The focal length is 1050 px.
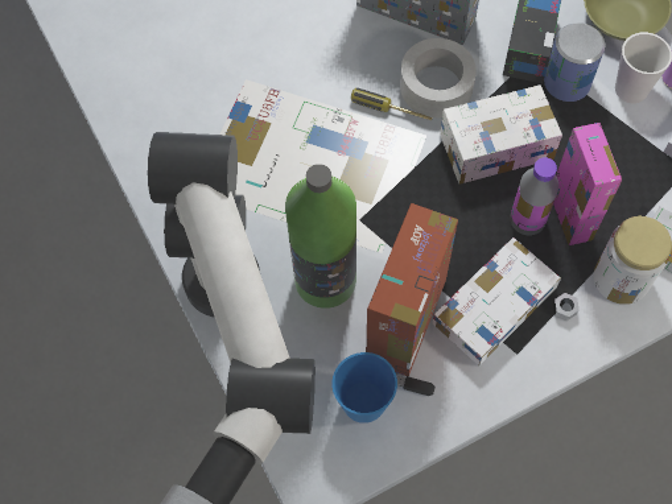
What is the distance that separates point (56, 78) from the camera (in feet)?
8.757

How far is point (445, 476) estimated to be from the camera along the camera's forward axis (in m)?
2.235

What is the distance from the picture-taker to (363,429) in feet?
4.625

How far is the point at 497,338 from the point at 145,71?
0.692m

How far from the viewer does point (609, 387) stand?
90.95 inches

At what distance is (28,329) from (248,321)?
4.522ft

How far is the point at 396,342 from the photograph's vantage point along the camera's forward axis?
4.371 feet

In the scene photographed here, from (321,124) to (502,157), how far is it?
0.934 feet

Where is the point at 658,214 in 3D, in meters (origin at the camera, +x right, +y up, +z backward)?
(0.469, 0.055, -1.504)

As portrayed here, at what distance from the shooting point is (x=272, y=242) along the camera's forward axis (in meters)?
1.527

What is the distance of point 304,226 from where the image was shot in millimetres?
1267

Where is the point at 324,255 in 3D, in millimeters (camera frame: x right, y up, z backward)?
(-15, -4, -1318)

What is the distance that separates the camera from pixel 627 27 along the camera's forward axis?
1671 millimetres

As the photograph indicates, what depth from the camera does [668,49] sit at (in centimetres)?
154.1

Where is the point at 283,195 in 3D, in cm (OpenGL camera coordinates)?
(-7.8, 8.3, -155.8)
